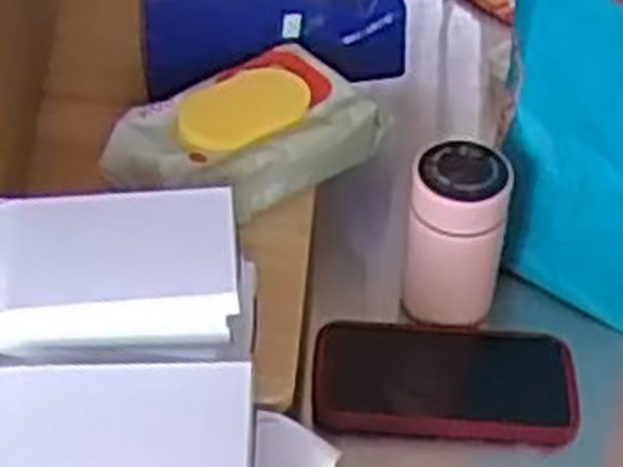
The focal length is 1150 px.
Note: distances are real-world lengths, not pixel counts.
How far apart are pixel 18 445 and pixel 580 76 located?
0.402 metres

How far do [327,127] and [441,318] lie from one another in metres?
0.157

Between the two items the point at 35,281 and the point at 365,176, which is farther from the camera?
the point at 365,176

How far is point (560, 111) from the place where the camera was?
2.456 feet

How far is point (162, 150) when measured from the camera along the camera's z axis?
30.64 inches

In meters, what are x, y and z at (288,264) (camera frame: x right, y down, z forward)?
(-0.016, 0.021, 0.800)

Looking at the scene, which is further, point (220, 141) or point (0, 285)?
point (220, 141)

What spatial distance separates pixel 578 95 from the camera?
73.4 centimetres

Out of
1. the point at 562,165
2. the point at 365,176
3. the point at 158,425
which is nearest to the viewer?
the point at 158,425

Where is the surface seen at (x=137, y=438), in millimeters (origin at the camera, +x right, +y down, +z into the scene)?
(-91, 107, 612)

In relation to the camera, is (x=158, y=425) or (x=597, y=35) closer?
(x=158, y=425)

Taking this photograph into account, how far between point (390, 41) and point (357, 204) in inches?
5.50

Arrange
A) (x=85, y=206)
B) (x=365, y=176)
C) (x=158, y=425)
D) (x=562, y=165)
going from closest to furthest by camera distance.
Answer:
1. (x=158, y=425)
2. (x=85, y=206)
3. (x=562, y=165)
4. (x=365, y=176)

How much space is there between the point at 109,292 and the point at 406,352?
0.835ft

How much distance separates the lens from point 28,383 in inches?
25.32

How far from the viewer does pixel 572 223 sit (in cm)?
78.5

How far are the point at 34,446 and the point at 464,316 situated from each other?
32.1cm

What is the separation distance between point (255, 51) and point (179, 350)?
299 mm

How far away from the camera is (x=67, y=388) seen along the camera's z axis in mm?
639

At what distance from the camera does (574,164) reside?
0.762 meters

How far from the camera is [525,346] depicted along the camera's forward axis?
81.1 centimetres

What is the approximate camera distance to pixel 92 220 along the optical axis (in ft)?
2.233

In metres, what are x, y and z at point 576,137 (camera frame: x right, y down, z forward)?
(0.174, -0.063, 0.750)
